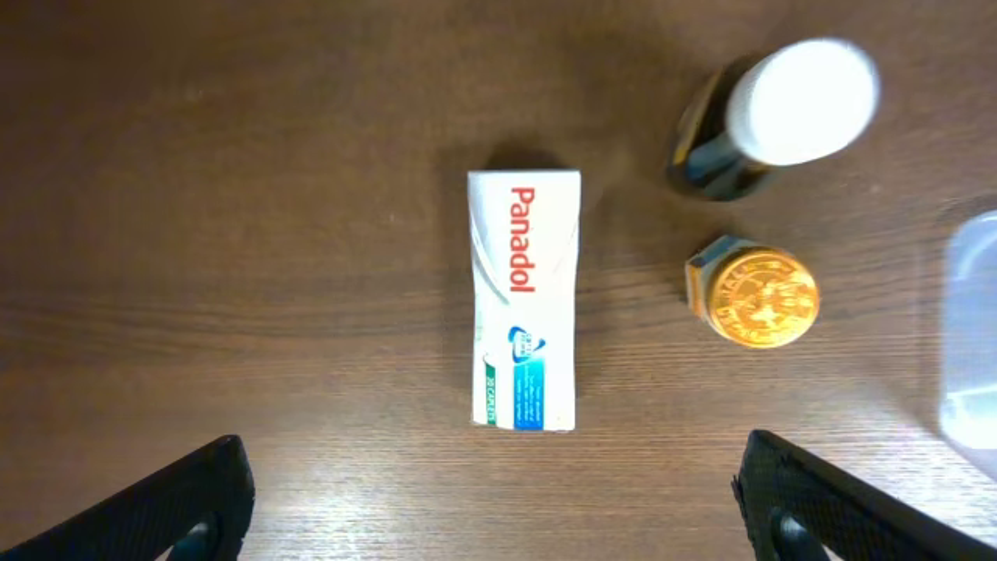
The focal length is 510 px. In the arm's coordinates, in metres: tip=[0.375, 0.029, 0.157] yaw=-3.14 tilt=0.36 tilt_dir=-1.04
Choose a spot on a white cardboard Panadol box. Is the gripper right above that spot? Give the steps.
White cardboard Panadol box: pixel (524, 203)
Going straight down, the gripper lands at: (555, 312)
Offset right in the image: about -0.015 m
Offset up in the image: about 0.048 m
Image right, in the arm's axes = (cos(yaw), sin(yaw)) = (cos(-3.14), sin(-3.14)) = (-1.000, -0.002)
Image up, in the arm's axes = (-sin(yaw), cos(yaw)) = (0.002, -1.000)
Move = offset right * image right + offset up * image up = -0.015 * (-1.000, -0.002) + 0.048 * (0.002, -1.000) = (0.015, -0.048) m
Target = tip + move = (0.375, 0.029) + (0.015, -0.048) = (0.390, -0.019) m
Distance to move = sqrt(0.015^2 + (-0.048)^2) = 0.050 m
Lined up (within 0.02 m)? 0.050 >= 0.02, so no
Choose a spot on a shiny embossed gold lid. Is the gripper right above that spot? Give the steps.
Shiny embossed gold lid: pixel (764, 295)
Going straight down, the gripper lands at: (555, 312)
Offset right in the image: about 0.081 m
Offset up in the image: about 0.015 m
Image right, in the arm's axes = (cos(yaw), sin(yaw)) = (cos(-3.14), sin(-3.14)) = (-1.000, -0.002)
Image up, in the arm's axes = (-sin(yaw), cos(yaw)) = (0.002, -1.000)
Move = offset right * image right + offset up * image up = 0.081 * (-1.000, -0.002) + 0.015 * (0.002, -1.000) = (-0.081, -0.015) m
Target = tip + move = (0.375, 0.029) + (-0.081, -0.015) = (0.294, 0.014) m
Distance to move = sqrt((-0.081)^2 + (-0.015)^2) = 0.082 m
Lined up (within 0.02 m)? 0.082 >= 0.02, so no
